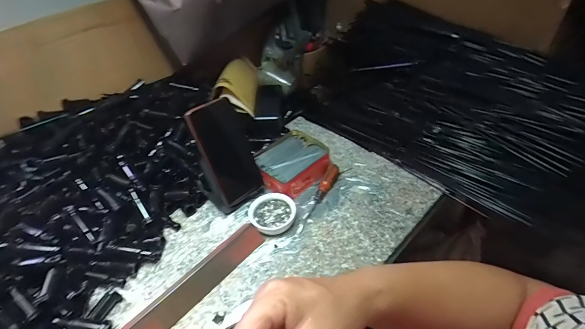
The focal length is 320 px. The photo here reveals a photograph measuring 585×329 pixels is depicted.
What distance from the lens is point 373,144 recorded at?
0.649 meters

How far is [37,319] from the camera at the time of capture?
1.388 ft

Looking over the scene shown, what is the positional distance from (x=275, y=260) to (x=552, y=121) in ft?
1.581

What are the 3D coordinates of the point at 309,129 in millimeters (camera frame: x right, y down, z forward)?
(38, -78, 726)

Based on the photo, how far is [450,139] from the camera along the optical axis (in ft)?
1.972

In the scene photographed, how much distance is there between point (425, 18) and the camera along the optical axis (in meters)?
0.696

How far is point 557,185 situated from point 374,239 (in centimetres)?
29.0

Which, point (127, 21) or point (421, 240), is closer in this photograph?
point (127, 21)

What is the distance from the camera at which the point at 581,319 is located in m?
0.268

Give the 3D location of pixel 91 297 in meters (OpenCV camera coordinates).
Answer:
(-0.290, 0.192, 0.464)

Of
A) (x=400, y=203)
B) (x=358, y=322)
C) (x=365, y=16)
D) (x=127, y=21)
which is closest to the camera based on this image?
(x=358, y=322)

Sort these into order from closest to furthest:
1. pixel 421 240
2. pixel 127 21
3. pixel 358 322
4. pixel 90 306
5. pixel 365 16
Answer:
1. pixel 358 322
2. pixel 90 306
3. pixel 127 21
4. pixel 365 16
5. pixel 421 240

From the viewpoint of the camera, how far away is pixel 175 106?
0.683m

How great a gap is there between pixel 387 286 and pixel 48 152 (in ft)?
1.934

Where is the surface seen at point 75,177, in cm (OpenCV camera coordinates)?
(-35.9, 2.1, 53.3)

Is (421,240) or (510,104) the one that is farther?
(421,240)

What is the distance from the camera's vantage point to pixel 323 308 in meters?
0.228

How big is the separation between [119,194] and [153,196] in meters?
0.056

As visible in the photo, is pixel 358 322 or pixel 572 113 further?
pixel 572 113

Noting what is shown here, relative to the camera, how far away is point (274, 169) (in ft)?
1.932

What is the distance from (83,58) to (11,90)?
13.0 centimetres

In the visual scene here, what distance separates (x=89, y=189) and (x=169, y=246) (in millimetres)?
166

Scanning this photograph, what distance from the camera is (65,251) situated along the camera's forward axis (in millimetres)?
467
